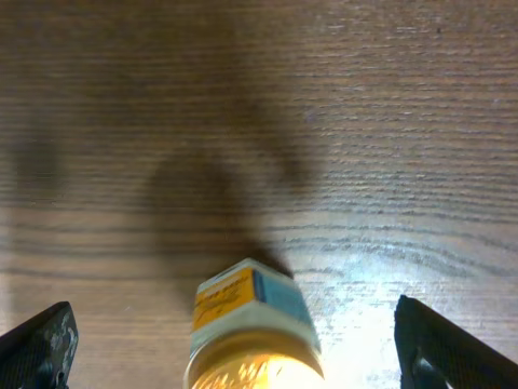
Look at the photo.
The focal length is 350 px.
| the container located at (254, 338) separation from fingertips (centimetres) | 1.0 |
